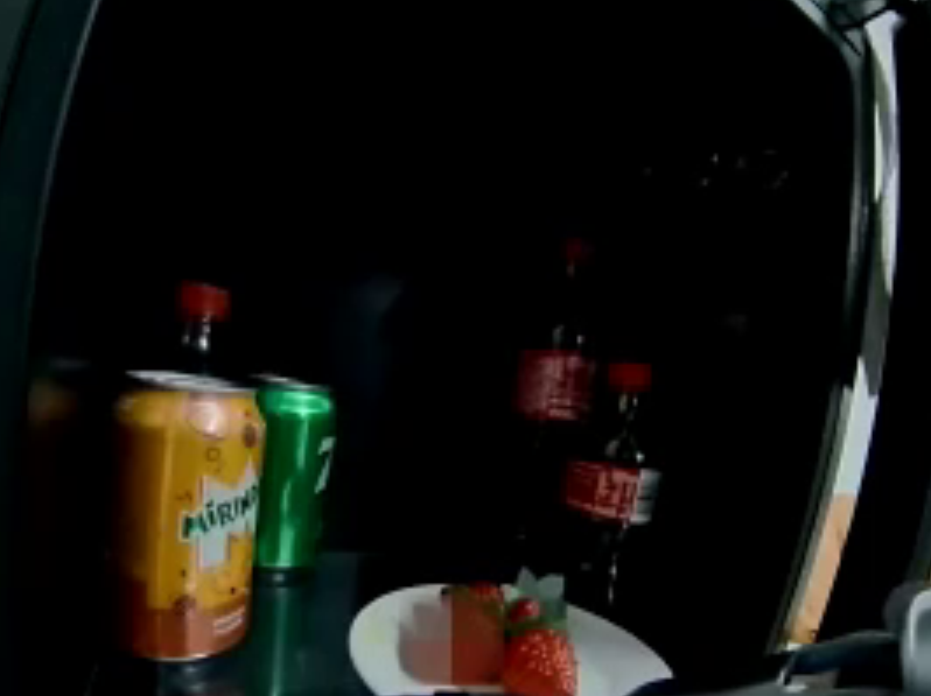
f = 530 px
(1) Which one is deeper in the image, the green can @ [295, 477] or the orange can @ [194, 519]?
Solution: the green can
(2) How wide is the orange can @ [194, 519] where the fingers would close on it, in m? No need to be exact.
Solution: 0.05 metres
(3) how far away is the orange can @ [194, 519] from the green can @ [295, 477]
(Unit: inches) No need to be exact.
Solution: 4 inches
